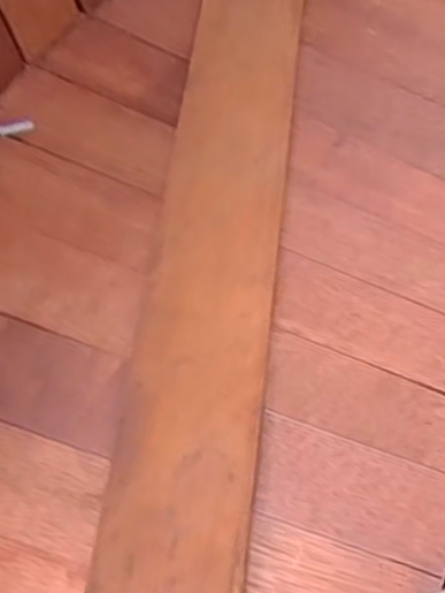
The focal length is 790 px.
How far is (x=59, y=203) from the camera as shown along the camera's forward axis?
1.804ft

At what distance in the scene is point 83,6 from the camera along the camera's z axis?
2.134 ft

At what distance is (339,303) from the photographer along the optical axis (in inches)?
19.25

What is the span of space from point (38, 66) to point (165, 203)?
17.3cm

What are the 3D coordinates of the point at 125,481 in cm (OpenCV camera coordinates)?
(-5.2, 10.1, 43.2)

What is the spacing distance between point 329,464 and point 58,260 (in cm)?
22.1

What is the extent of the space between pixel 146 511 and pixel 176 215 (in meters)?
0.201

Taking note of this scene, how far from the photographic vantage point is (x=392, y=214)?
52.2 centimetres

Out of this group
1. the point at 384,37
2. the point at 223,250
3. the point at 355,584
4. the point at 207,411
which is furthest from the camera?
the point at 384,37

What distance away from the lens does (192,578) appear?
0.400m

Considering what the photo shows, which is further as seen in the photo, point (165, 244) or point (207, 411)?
point (165, 244)

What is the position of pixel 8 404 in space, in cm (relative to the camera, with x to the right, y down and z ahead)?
(-12.4, 6.4, 47.3)

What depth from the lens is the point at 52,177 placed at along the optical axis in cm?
56.2

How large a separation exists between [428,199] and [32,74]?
0.314m

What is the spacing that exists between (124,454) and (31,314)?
0.385 ft

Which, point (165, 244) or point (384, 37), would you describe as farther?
point (384, 37)

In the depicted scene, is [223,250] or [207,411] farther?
[223,250]

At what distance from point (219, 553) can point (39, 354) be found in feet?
0.550

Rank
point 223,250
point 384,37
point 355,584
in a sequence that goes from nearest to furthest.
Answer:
point 355,584 < point 223,250 < point 384,37

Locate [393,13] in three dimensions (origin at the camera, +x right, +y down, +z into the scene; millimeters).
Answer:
(135, -222, 622)

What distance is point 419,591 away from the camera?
1.288ft

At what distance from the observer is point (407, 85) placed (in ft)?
1.908

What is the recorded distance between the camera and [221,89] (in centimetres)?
59.1
